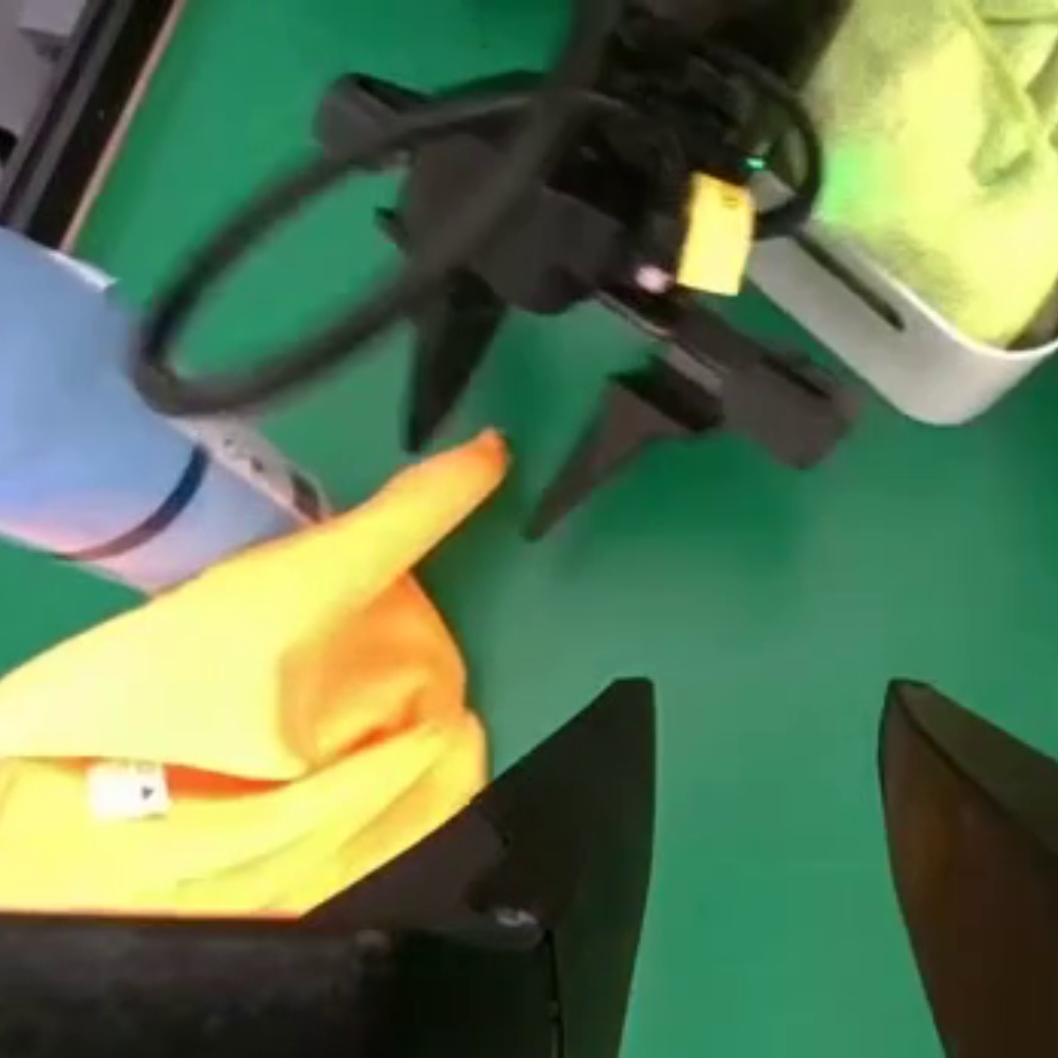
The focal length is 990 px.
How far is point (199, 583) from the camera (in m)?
0.27
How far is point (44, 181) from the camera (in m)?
0.39
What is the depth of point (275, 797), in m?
0.29
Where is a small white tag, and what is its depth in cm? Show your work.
Position in the image: (126, 797)
Endpoints: (86, 792), (169, 792)
Apparent size = 169 − 86 = 83 px
Physical size ≈ 2.3 cm
Depth = focal length × physical size ÷ apparent size = 990 × 2.3 ÷ 83 = 27.4 cm
